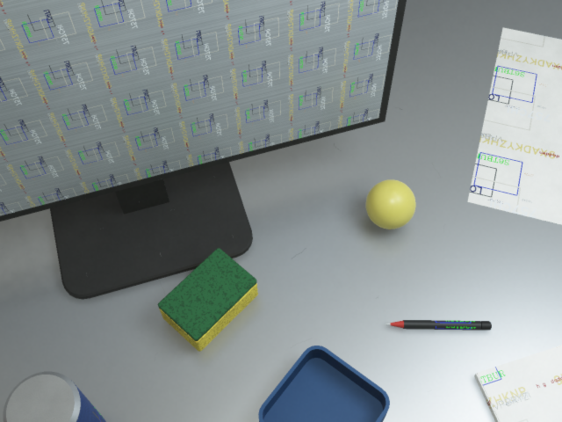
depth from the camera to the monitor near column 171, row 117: 0.706 meters.
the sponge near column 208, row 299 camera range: 0.753 meters.
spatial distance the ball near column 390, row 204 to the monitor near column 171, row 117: 0.259 meters.
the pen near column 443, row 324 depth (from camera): 0.764 meters.
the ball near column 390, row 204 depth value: 0.792 meters.
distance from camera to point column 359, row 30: 0.682 meters.
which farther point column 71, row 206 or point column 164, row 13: Point column 71, row 206.
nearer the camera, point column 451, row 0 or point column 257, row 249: Point column 257, row 249.
